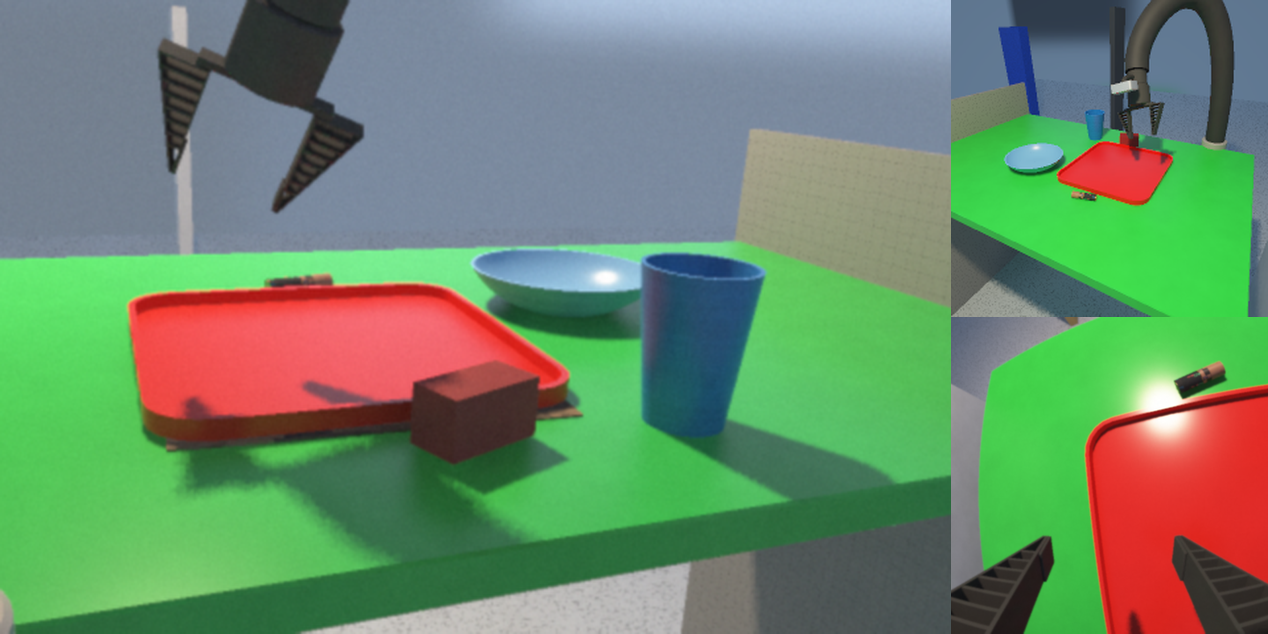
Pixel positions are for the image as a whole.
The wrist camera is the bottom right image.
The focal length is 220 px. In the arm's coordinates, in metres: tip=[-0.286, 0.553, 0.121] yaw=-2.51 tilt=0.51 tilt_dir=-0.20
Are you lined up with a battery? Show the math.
Battery: at (1199, 377)
Going straight down, the gripper lands at: (1153, 533)
Error right in the image ≈ 0.067 m
Error up in the image ≈ 0.176 m
Image right, in the arm's axes = (cos(yaw), sin(yaw)) = (cos(-2.51), sin(-2.51)) = (-0.807, -0.590)
Image up, in the arm's axes = (-sin(yaw), cos(yaw)) = (0.590, -0.807)
Move = error right × image right + error up × image up = 0.067 × (-0.807, -0.590) + 0.176 × (0.590, -0.807) = (0.050, -0.182) m
New position = tip + move = (-0.286, 0.553) + (0.050, -0.182) = (-0.236, 0.371) m
Length of the move = √(0.050² + (-0.182)²) = 0.189 m
Lined up (within 0.02 m)? 0.189 ≥ 0.02, so no
